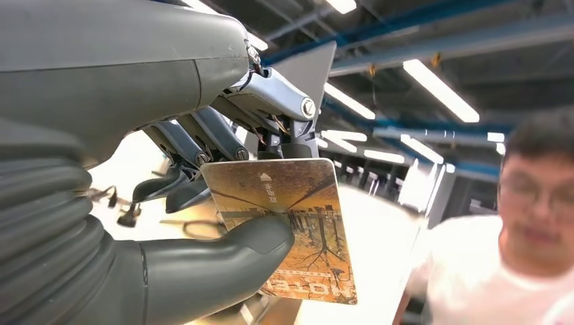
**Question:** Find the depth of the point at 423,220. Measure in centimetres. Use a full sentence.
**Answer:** The distance from the camera to the point at 423,220 comes out to 52.7 centimetres.

